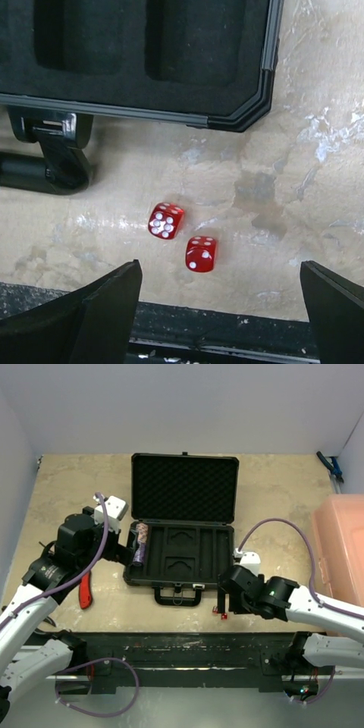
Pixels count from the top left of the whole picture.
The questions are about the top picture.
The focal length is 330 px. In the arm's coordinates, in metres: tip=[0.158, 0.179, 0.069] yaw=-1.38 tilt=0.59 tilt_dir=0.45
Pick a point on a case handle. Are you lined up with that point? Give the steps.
Case handle: pixel (23, 172)
Going straight down, the gripper lands at: (237, 226)
Error right in the image ≈ -0.126 m
Error up in the image ≈ 0.035 m
Image right, in the arm's axes = (cos(yaw), sin(yaw)) = (cos(-1.38), sin(-1.38)) = (0.190, -0.982)
Image up, in the arm's axes = (-sin(yaw), cos(yaw)) = (0.982, 0.190)
Move = error right · image right + error up · image up = -0.126 · (0.190, -0.982) + 0.035 · (0.982, 0.190) = (0.010, 0.130) m
Goal = tip + move = (0.158, 0.179) + (0.010, 0.130) = (0.168, 0.309) m
Length of the move = √(0.010² + 0.130²) = 0.130 m
Lined up (within 0.02 m)? 0.130 ≥ 0.02, so no
